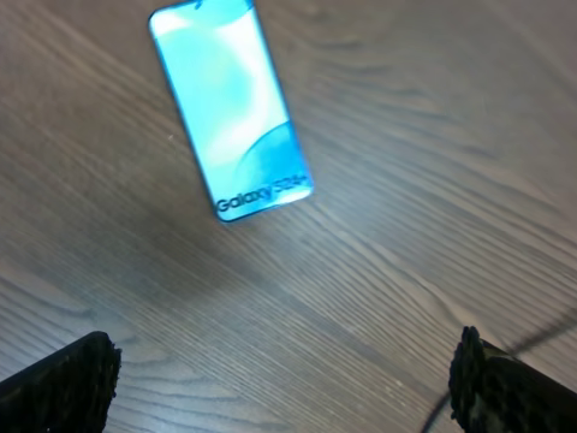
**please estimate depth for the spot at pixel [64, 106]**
27.7 cm.

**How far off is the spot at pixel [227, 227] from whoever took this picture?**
30.0 cm.

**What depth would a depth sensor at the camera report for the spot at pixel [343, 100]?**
30.4 cm.

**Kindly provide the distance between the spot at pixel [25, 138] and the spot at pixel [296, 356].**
25.9 cm.

